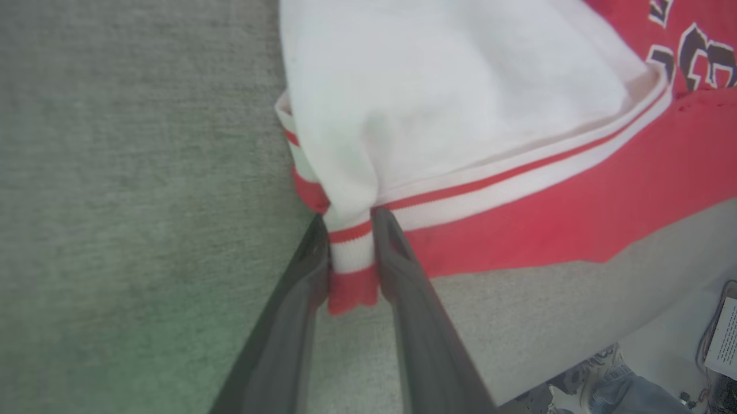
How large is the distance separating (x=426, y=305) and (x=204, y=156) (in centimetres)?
6.9

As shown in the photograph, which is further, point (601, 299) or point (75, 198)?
point (601, 299)

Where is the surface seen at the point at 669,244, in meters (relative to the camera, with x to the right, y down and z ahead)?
(0.215, 0.034, 0.191)

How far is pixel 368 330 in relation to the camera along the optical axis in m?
0.111

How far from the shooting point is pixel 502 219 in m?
0.113

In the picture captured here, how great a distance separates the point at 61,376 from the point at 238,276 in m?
0.056

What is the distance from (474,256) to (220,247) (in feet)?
0.304

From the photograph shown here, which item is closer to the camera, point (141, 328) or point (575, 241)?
point (141, 328)

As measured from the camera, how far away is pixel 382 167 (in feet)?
0.288

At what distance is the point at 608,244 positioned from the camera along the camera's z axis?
15.4 centimetres

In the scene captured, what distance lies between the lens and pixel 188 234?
0.079 metres

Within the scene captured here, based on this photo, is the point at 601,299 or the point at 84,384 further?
the point at 601,299

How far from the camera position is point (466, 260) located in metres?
0.114

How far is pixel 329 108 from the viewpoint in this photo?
76 millimetres

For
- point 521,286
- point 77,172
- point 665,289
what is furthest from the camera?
point 665,289

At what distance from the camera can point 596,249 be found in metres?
0.151

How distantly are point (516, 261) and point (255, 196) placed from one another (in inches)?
4.44

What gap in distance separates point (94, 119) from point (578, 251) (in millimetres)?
199

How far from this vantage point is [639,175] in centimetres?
14.7

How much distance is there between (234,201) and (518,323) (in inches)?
5.84

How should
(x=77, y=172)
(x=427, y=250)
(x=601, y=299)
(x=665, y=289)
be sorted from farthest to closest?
1. (x=665, y=289)
2. (x=601, y=299)
3. (x=427, y=250)
4. (x=77, y=172)

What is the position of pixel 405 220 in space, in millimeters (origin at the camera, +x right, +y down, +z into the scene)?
(13, 8, 97)

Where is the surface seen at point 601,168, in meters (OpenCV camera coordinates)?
(0.112, -0.013, 0.132)
